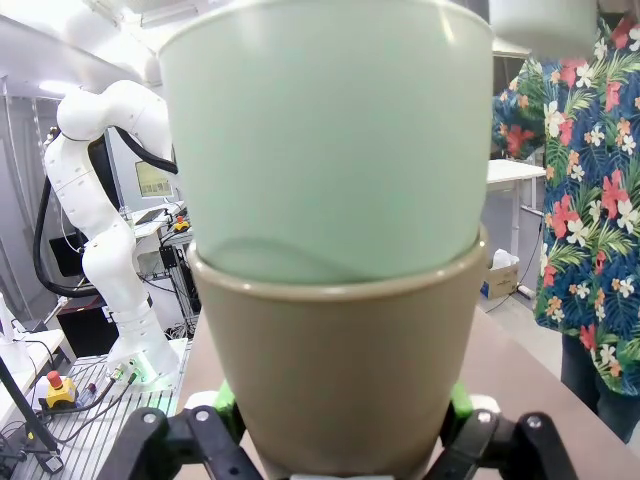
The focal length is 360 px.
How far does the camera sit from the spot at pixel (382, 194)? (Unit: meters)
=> 0.059
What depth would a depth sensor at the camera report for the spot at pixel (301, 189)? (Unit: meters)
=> 0.059
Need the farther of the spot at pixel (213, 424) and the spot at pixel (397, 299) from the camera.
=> spot at pixel (213, 424)
